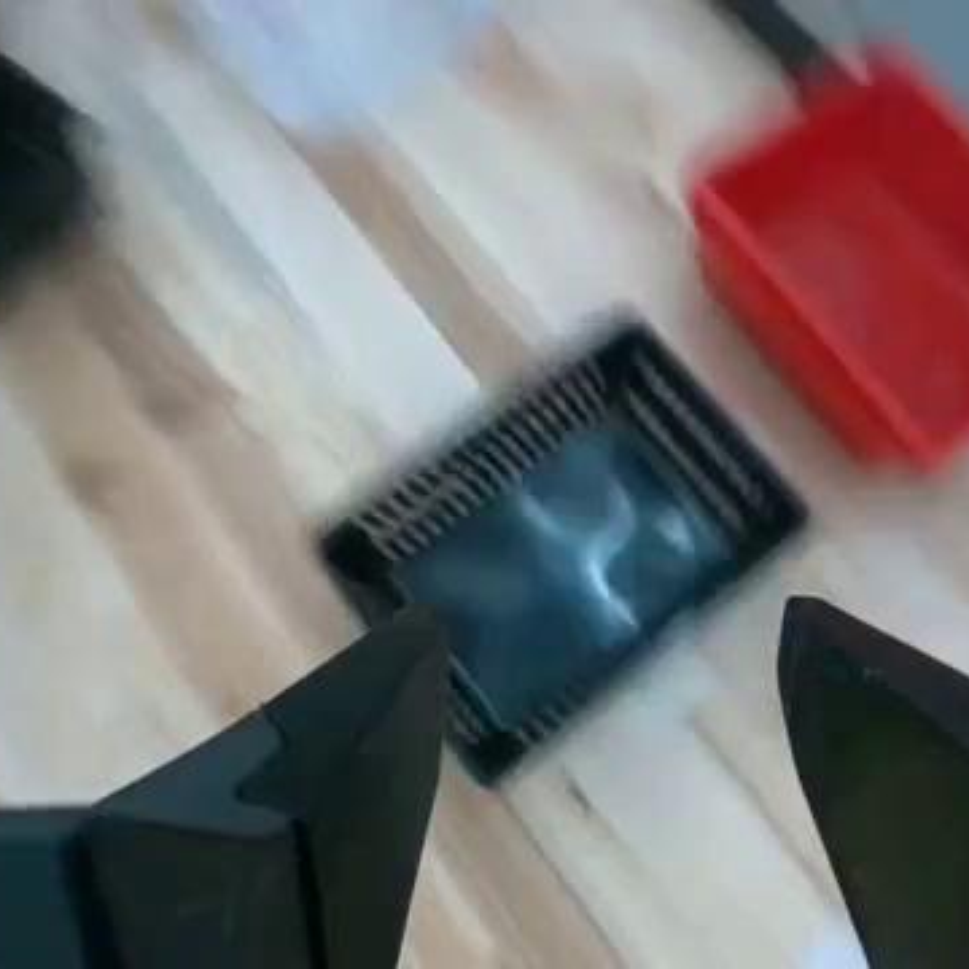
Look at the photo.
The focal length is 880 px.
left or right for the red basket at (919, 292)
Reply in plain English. In the photo, the red basket at (919, 292) is found to the right of the gripper.
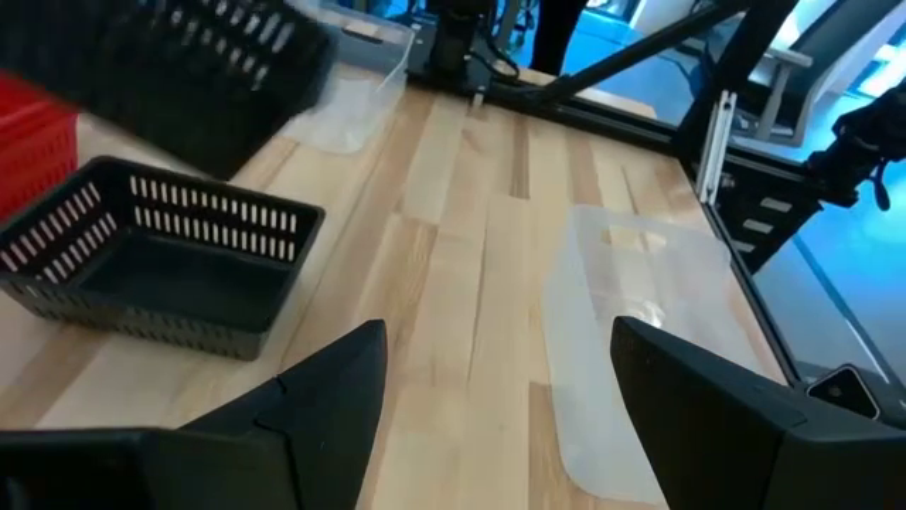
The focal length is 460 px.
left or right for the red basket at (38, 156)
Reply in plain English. In the photo, the red basket at (38, 156) is found to the left of the gripper.
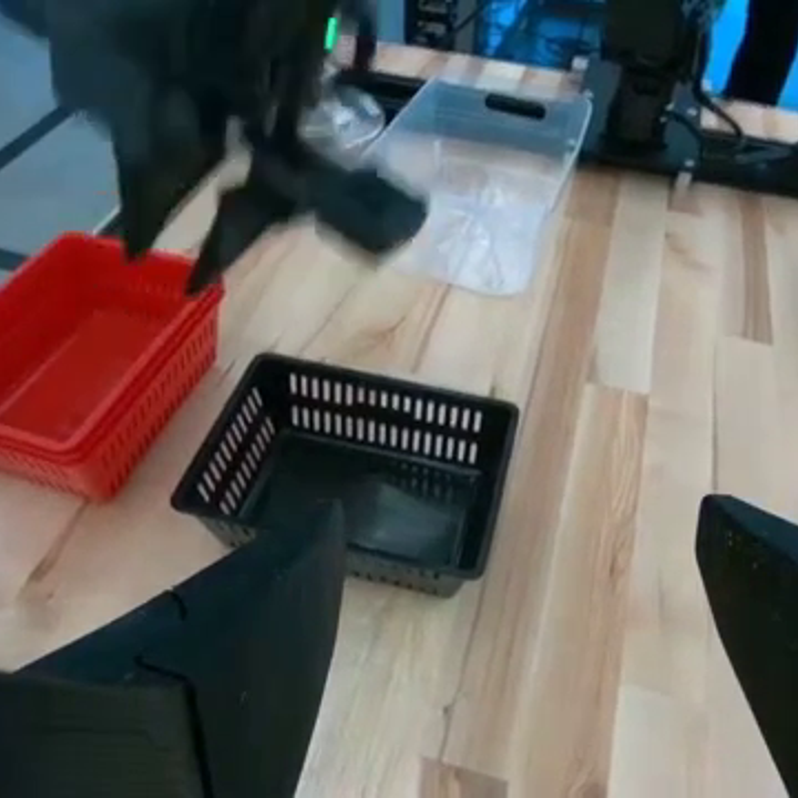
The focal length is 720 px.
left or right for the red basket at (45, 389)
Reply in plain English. In the photo, the red basket at (45, 389) is found to the left of the gripper.
